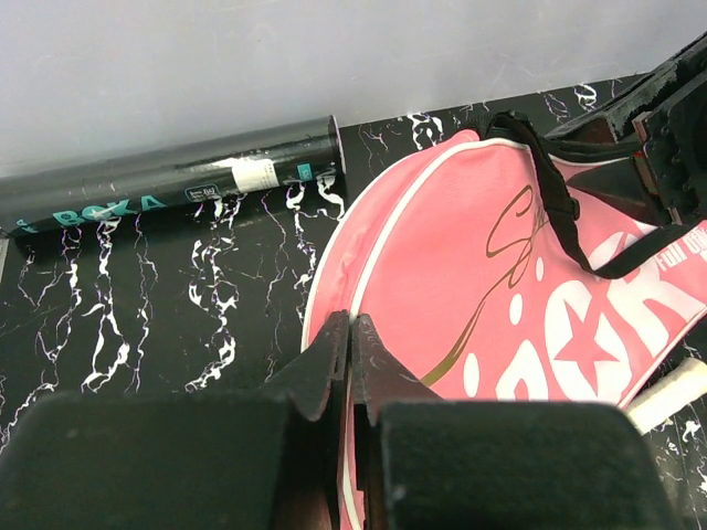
Prompt: In this picture, how far from the camera is the black tube located at 177,182?
Options: 45.6 cm | 90.8 cm | 180.8 cm | 360.2 cm
Response: 45.6 cm

Prompt: Between point 675,437 and point 359,353, which is nearer the lens?
Options: point 359,353 | point 675,437
Response: point 359,353

Prompt: what is distance of point 42,23 to the camera
Options: 66.7 cm | 122.6 cm | 19.8 cm | 36.3 cm
Response: 36.3 cm

Prompt: I'd like to know which is nearer the camera: point 346,363 or point 390,219.
Options: point 346,363 | point 390,219
Response: point 346,363

Prompt: In this picture, how far from the camera is point 164,328?
Options: 25.4 cm | 43.7 cm
Response: 43.7 cm

Prompt: Estimate the distance between the camera and point 165,157.
Options: 98.7 cm | 31.3 cm | 45.9 cm | 67.3 cm
Response: 45.9 cm

